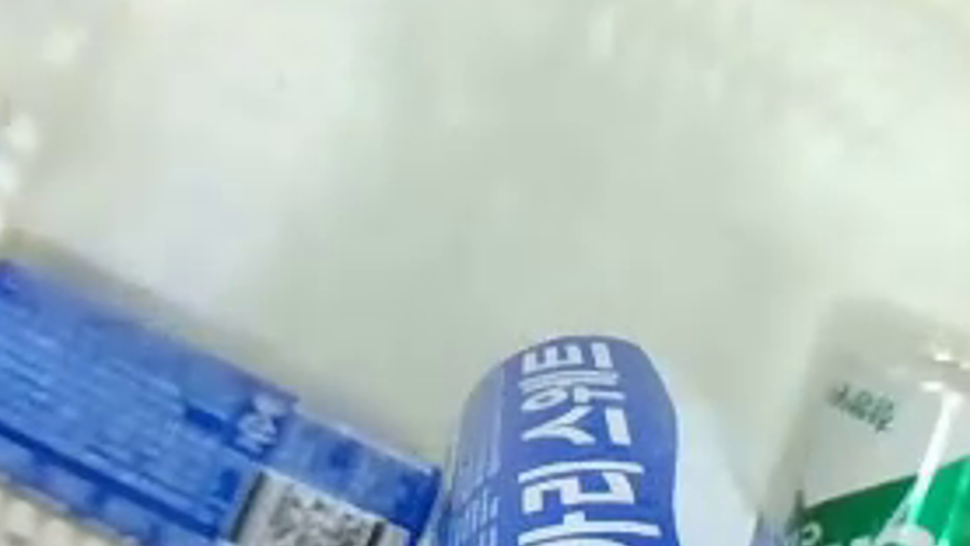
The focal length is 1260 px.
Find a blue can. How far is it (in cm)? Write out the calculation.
Pixel: (61, 393)
Edges: (131, 539), (223, 362)
Span in the image = √((223 - 131)² + (539 - 362)²) = 199 px
Physical span ≈ 4.9 cm
Distance from the camera = focal length · physical span / span in the image = 1260 · 4.9 / 199 = 31.0 cm
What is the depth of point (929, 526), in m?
0.302
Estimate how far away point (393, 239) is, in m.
0.333
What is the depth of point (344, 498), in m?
0.302
